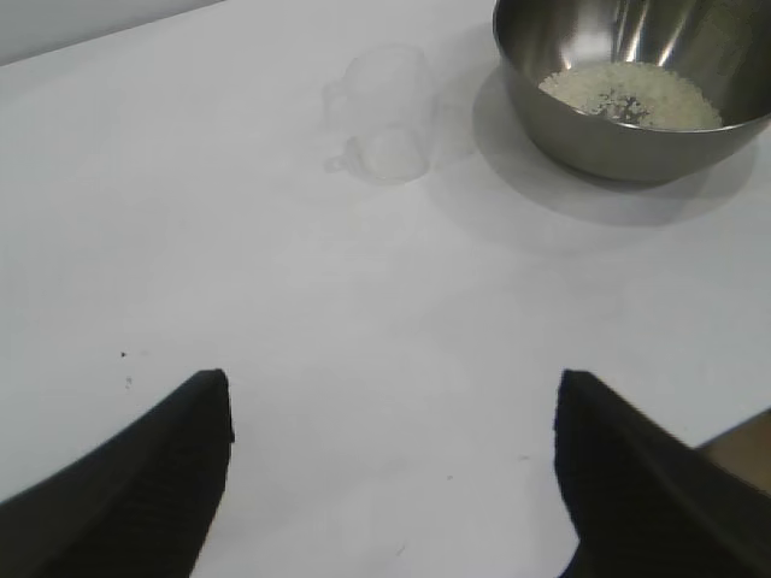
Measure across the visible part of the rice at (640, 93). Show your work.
Actual size ≈ 12.8 cm
Edges: (552, 75), (717, 110)
Size in pixels = √((717 - 552)² + (110 - 75)²) = 169 px
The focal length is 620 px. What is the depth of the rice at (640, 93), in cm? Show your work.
Distance = focal length · actual size / size in pixels = 620 · 12.8 / 169 = 47.0 cm
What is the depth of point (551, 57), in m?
0.516
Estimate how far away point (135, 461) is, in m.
0.085
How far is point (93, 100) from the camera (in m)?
0.529
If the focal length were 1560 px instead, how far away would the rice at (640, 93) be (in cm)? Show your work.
Distance = focal length · actual size / size in pixels = 1560 · 12.8 / 169 = 118.2 cm
